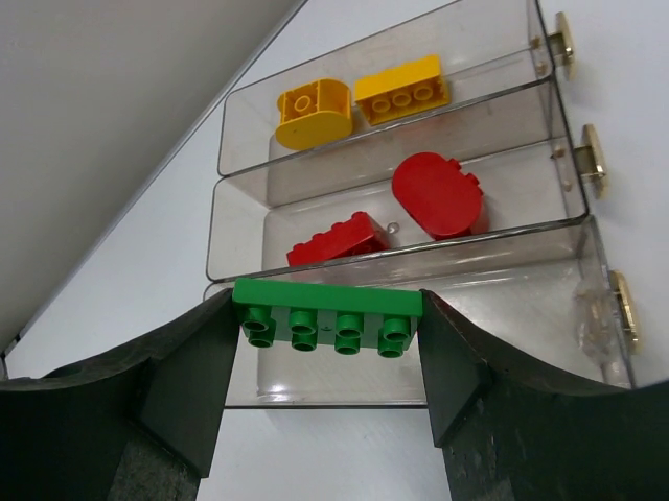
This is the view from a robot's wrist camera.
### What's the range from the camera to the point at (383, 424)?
approximately 253 mm

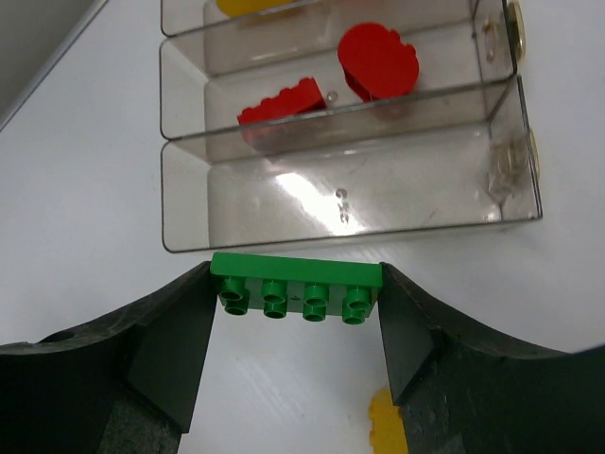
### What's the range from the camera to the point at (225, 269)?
approximately 135 mm

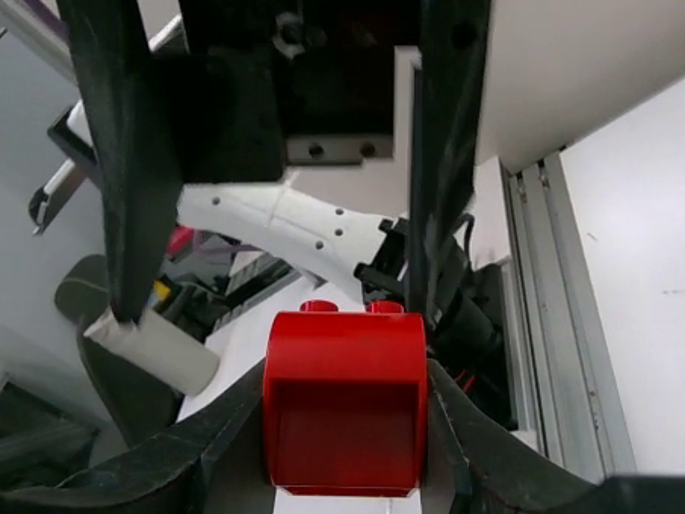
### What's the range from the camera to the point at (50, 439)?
approximately 2642 mm

